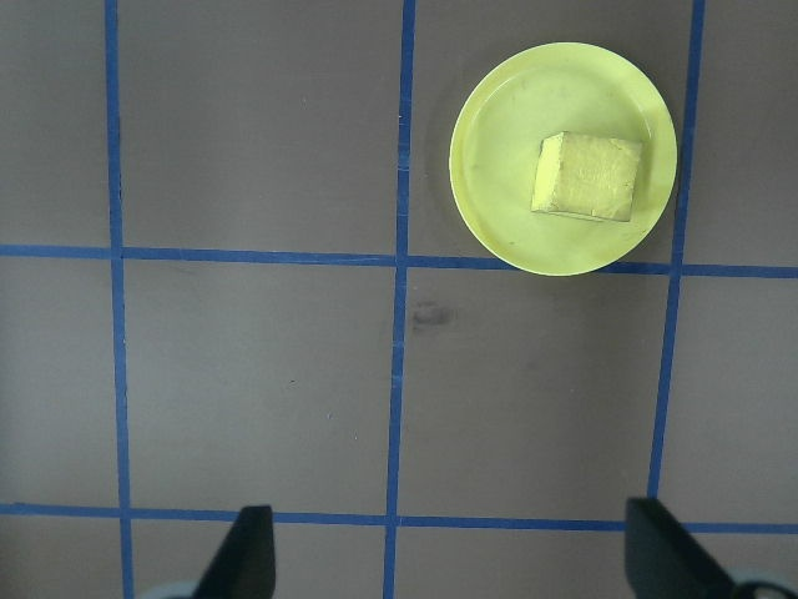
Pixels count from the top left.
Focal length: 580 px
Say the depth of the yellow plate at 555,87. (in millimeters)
474 mm

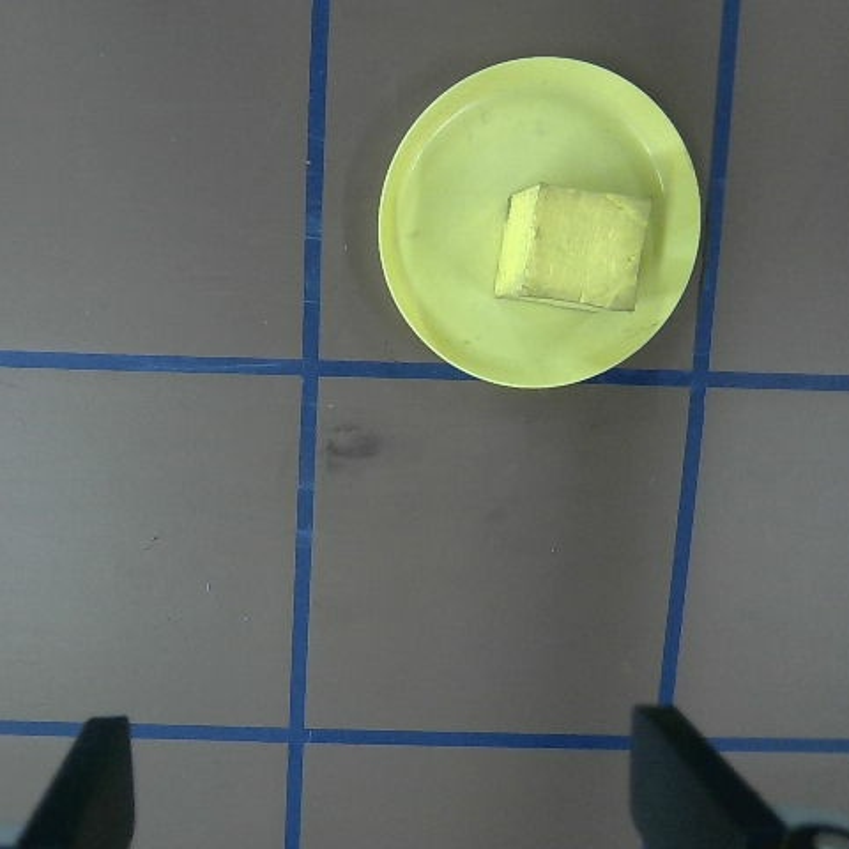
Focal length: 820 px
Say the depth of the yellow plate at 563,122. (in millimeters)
474 mm

